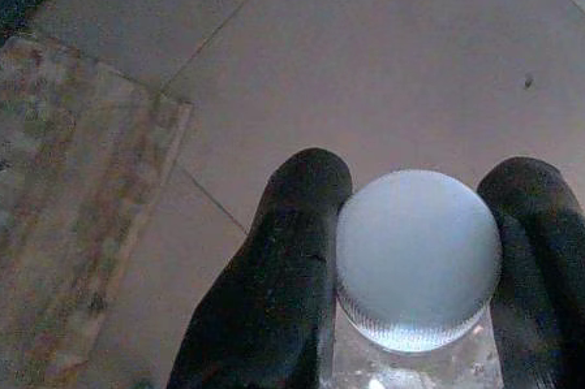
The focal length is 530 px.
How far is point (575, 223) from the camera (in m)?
0.077
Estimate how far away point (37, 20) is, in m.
0.726
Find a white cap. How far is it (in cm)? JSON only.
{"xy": [418, 247], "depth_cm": 8.3}
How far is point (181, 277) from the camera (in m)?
0.708
